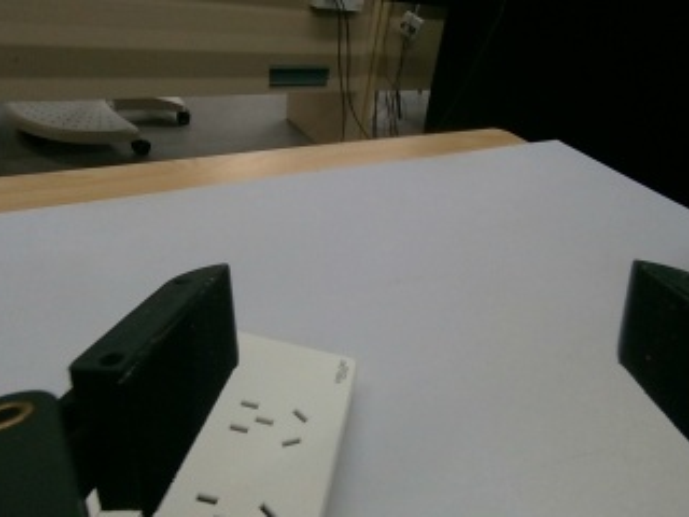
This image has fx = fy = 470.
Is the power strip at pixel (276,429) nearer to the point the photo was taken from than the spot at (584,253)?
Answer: yep
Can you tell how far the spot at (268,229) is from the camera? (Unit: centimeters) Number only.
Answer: 37.2
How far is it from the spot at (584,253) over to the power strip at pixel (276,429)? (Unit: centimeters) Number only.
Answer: 33.4
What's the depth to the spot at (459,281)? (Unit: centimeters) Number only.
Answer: 35.0
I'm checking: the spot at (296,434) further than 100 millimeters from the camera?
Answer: yep
